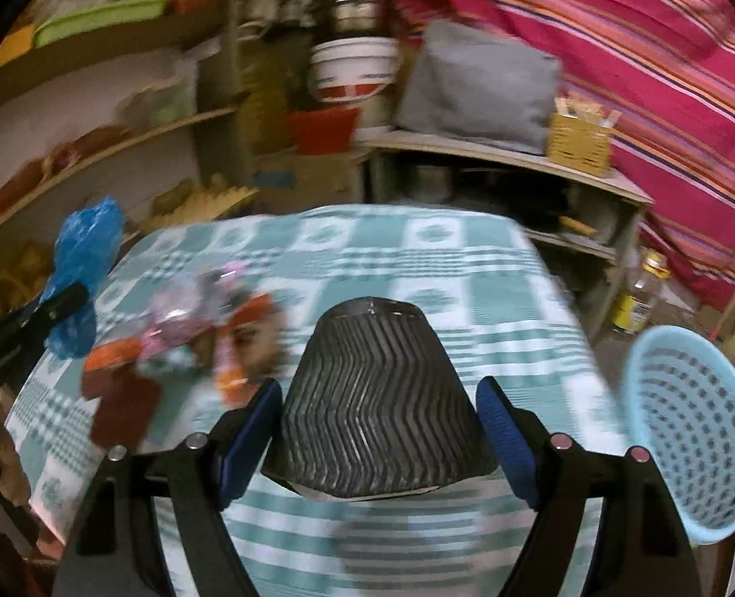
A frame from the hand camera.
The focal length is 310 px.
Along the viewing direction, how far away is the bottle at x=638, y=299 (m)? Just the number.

0.743

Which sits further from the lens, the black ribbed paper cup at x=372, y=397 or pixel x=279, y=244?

pixel x=279, y=244

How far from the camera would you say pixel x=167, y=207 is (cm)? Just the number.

72.3

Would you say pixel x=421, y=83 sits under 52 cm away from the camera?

no

